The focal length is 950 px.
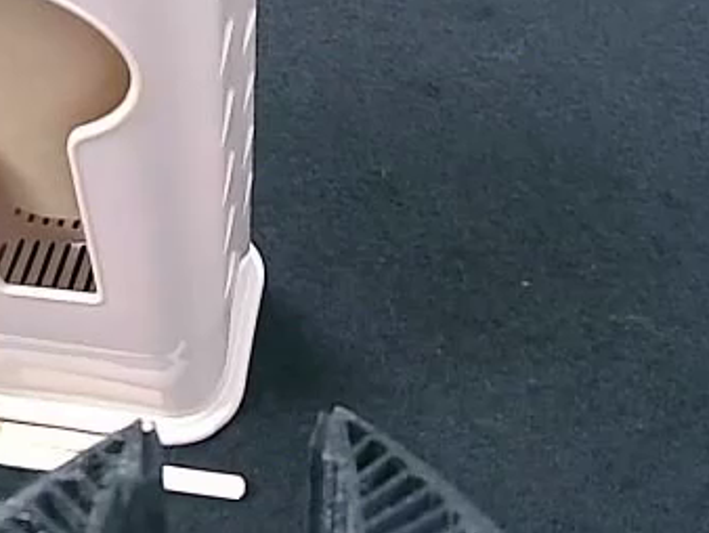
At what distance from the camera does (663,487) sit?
0.23 metres

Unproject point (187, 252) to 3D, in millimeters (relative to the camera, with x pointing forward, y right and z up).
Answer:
(179, -32, 3)

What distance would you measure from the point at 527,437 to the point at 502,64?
0.433ft

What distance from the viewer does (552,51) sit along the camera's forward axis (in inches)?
12.59

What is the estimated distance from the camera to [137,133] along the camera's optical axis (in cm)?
15.3

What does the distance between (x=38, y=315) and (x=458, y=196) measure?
0.13 m

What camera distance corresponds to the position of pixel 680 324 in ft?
0.85

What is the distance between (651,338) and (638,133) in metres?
0.07

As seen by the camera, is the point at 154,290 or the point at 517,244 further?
the point at 517,244

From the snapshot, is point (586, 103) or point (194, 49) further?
point (586, 103)

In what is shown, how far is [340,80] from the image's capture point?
0.30 meters

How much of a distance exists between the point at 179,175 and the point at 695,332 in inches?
6.06

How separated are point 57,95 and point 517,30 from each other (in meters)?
0.20

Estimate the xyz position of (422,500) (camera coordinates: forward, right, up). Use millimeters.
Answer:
(113, 8, -27)

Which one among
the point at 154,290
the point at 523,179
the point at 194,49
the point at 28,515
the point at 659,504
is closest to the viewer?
the point at 28,515

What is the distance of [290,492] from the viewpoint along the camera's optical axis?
0.726 ft

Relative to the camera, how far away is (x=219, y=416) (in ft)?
0.75

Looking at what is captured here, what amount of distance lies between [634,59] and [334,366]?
151mm

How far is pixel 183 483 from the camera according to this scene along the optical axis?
219 millimetres

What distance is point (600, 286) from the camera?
0.27 meters

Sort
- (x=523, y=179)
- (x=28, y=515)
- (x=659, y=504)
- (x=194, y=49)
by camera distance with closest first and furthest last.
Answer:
(x=28, y=515), (x=194, y=49), (x=659, y=504), (x=523, y=179)

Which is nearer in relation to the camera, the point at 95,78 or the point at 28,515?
the point at 28,515

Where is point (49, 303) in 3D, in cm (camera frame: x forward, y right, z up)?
(18.7, -6.2, -0.7)
